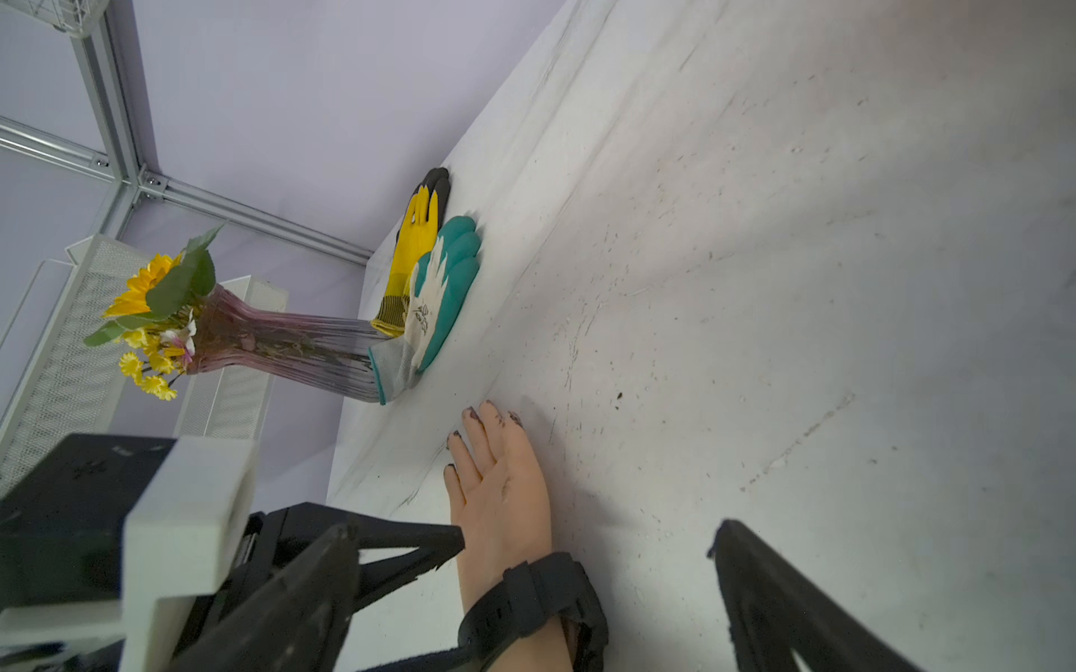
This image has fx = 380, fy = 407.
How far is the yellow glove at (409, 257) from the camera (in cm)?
48.2
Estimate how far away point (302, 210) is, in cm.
74.0
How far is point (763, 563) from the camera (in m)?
0.08
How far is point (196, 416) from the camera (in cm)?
61.3
